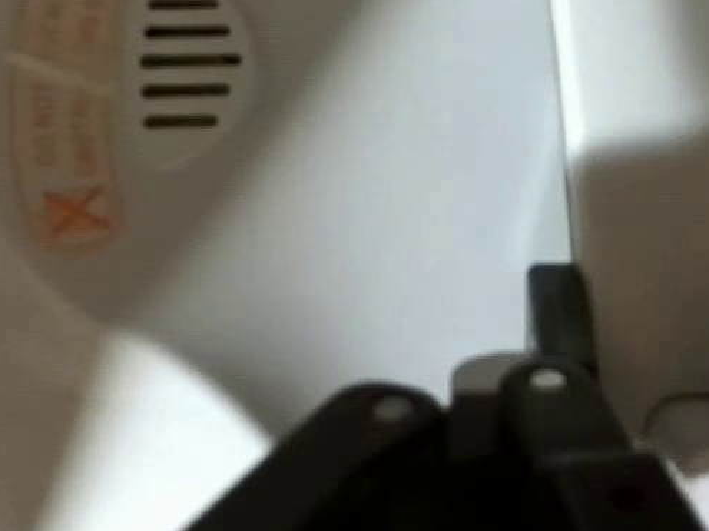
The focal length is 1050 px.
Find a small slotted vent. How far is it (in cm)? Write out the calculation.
Position in the image: (192, 40)
Opposite edges: (134, 65), (252, 74)
Span in the image = sqrt((252 - 134)**2 + (74 - 65)**2) = 118 px
True span ~ 2.4 cm
Depth = focal length * true span / span in the image = 1050 * 2.4 / 118 = 21.4 cm
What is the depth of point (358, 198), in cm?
20.6
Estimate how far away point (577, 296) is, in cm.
15.2
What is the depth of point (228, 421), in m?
0.195
